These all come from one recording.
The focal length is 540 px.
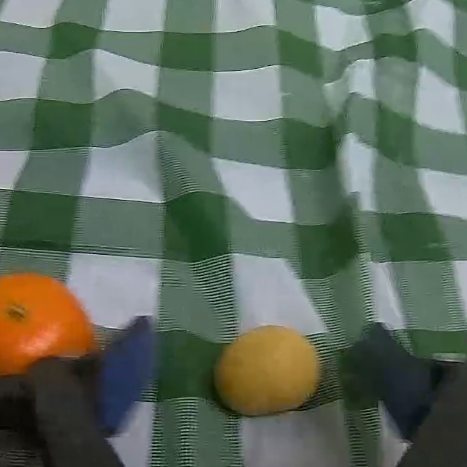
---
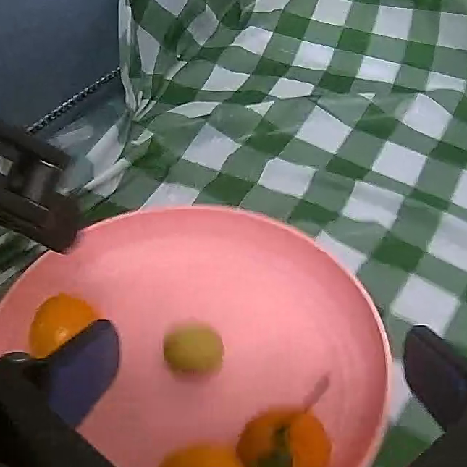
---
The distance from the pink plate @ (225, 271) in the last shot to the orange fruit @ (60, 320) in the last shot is 94 mm.
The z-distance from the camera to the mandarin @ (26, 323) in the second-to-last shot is 125 mm.
